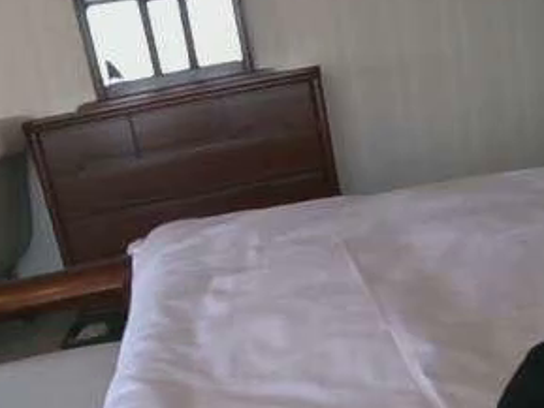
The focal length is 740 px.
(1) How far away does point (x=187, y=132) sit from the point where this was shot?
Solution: about 291.2 cm
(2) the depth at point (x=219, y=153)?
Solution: about 293.1 cm
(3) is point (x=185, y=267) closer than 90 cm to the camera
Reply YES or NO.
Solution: NO
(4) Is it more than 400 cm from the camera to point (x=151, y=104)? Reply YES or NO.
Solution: NO
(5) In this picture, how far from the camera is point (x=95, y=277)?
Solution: about 149.9 cm
